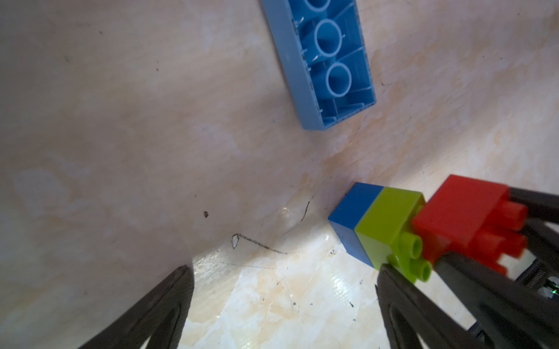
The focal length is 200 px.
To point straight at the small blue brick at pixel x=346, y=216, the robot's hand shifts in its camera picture up.
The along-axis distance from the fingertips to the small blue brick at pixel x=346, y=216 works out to 26 millimeters.
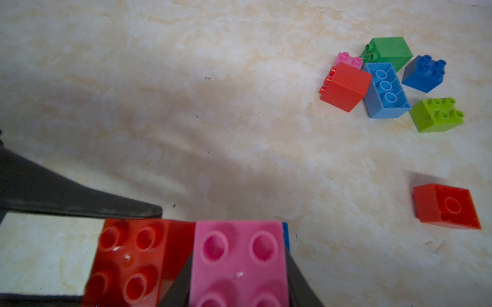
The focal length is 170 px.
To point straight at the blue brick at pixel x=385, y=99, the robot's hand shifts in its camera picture up.
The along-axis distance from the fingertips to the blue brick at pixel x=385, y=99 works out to 136 millimeters.
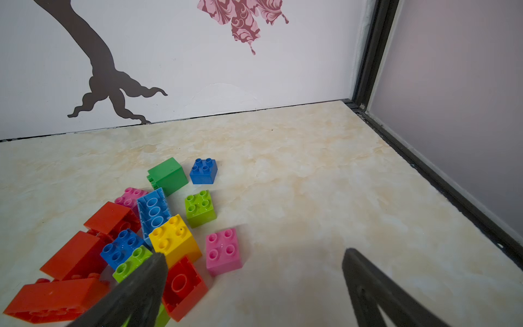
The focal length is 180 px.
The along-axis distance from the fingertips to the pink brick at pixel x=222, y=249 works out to 64 millimeters.
